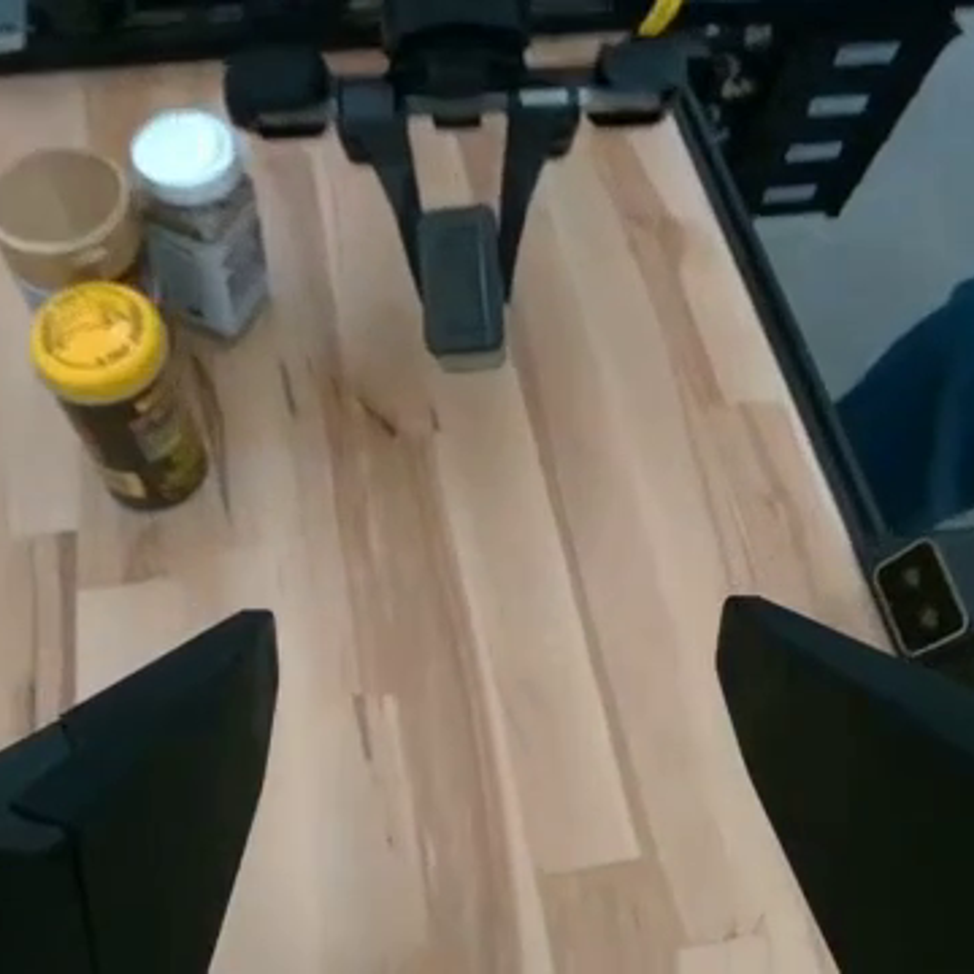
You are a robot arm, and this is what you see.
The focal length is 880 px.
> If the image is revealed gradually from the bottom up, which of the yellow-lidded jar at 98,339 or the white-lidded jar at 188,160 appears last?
the white-lidded jar
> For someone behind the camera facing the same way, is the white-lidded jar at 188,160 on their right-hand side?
no
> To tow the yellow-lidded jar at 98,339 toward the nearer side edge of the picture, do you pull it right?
no
